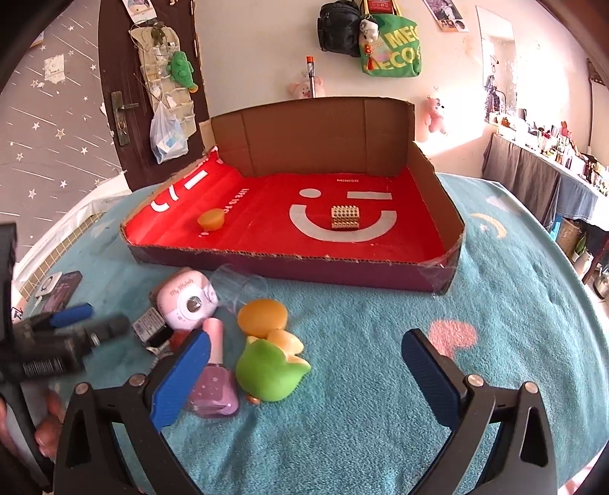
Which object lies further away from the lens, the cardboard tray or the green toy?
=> I think the cardboard tray.
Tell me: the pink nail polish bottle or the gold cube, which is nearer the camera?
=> Closer: the pink nail polish bottle
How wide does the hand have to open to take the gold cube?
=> About 31 mm.
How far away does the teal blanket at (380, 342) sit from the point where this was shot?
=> Depth: 158 mm.
